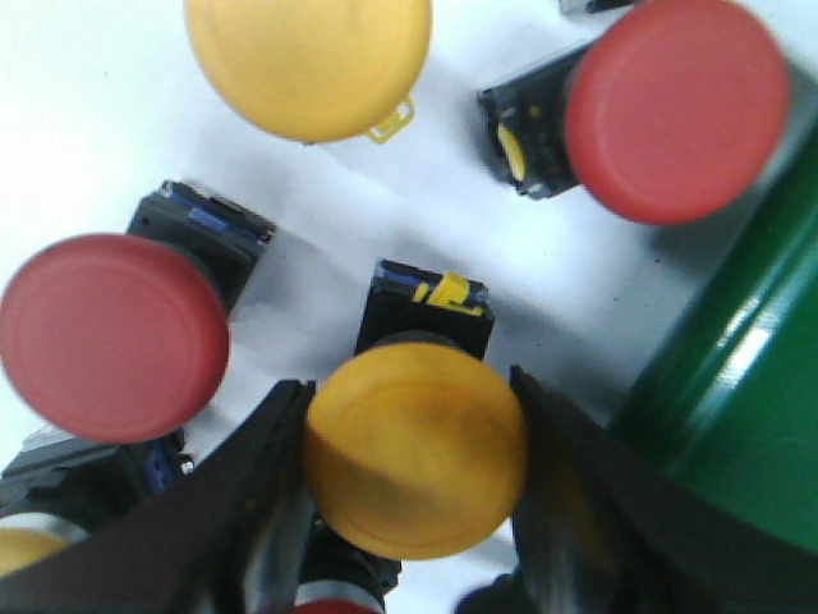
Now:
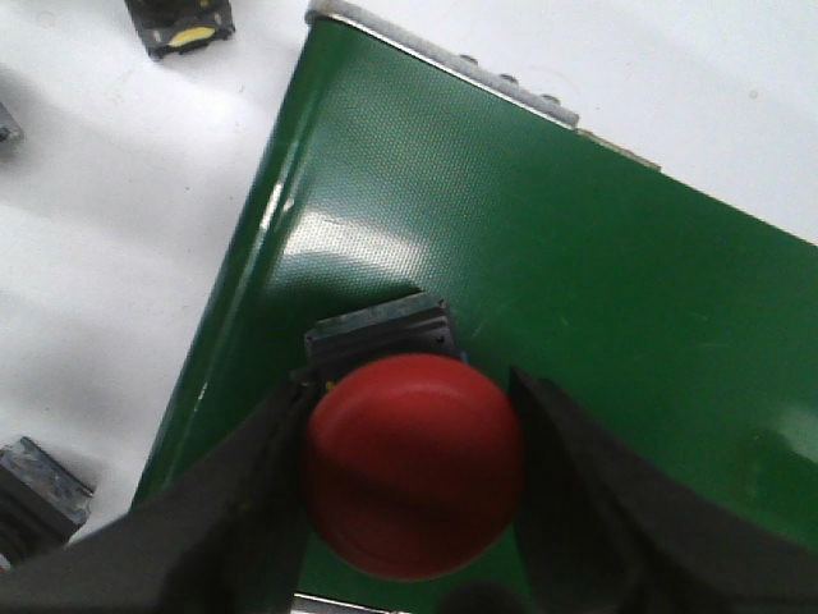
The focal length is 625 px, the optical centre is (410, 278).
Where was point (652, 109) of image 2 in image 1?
out of view
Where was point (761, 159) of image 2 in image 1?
out of view
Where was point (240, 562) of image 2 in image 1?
on the gripper
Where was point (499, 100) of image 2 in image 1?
out of view
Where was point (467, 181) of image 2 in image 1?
out of view
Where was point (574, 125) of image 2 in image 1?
out of view
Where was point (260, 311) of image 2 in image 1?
[756, 393]
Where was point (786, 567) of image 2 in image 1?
on the gripper
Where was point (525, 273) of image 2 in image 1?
out of view
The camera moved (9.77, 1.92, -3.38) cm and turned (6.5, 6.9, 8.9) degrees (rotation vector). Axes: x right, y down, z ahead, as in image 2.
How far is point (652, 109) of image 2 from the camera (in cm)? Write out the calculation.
In image 1: out of view, so can't triangulate
Depth ~ 26.7 cm
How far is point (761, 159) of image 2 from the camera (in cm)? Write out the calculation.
In image 1: out of view, so can't triangulate
Depth ~ 28.2 cm
